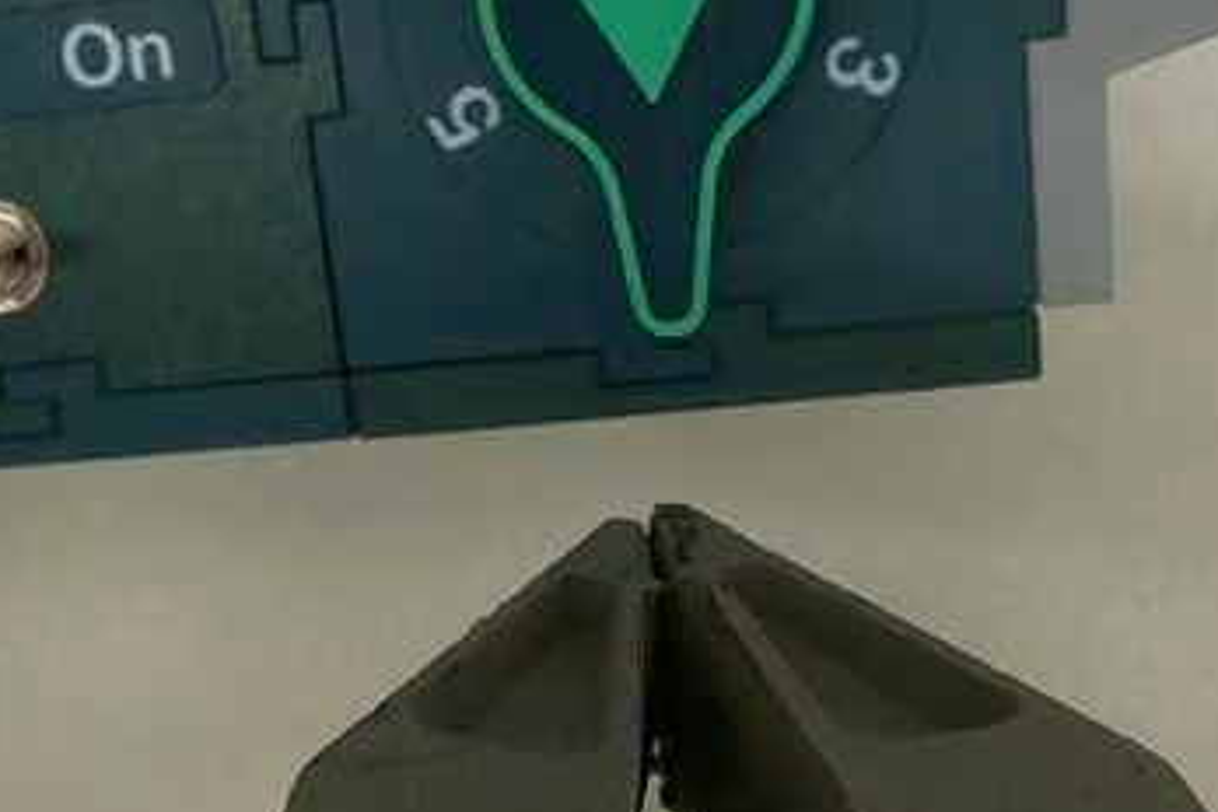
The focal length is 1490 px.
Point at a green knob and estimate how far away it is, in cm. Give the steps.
Location: (649, 78)
Edge pixels: (476, 3), (765, 110)
Size in pixels = sqrt((765 - 476)**2 + (110 - 3)**2) = 308 px
Actual size ~ 3.8 cm
Distance from the camera = focal length * actual size / size in pixels = 1490 * 3.8 / 308 = 18.4 cm
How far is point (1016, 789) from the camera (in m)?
0.08
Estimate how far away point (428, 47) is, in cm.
20.8
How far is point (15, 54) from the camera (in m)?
0.21
